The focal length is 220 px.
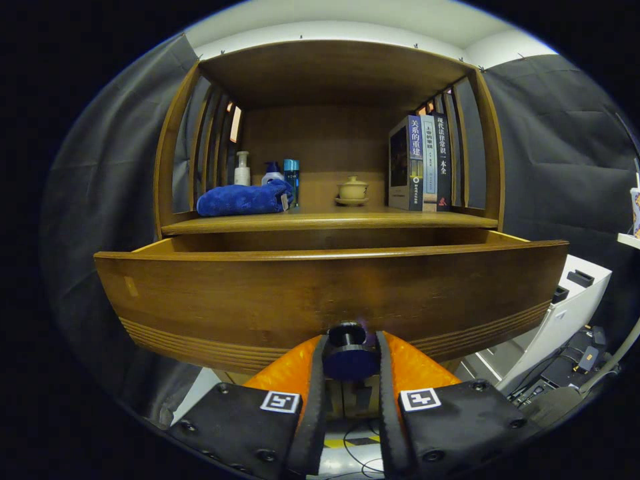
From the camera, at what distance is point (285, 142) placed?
661 millimetres

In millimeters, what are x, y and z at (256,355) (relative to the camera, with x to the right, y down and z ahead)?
(-53, 100, 142)

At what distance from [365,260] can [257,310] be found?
0.079 m

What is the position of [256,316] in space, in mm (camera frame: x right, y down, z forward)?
(-44, 57, 134)

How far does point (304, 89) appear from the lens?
1.571ft

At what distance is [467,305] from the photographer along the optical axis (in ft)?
0.427

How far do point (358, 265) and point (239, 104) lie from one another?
725 millimetres

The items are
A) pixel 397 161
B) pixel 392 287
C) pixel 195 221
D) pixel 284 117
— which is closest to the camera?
pixel 392 287

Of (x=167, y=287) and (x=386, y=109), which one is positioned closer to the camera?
(x=167, y=287)

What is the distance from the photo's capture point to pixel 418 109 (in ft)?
1.745

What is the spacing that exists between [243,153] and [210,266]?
63.1 centimetres

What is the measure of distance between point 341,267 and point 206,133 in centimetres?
53.6

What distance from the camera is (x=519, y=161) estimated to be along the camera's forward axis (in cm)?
64.0

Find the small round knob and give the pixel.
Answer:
[347,347]

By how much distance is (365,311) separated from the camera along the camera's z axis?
0.131m

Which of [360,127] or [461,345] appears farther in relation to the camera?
[360,127]

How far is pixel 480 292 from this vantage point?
0.128 metres

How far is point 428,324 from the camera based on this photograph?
133mm

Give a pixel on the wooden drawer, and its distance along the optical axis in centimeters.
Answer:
[321, 293], 12.9 centimeters
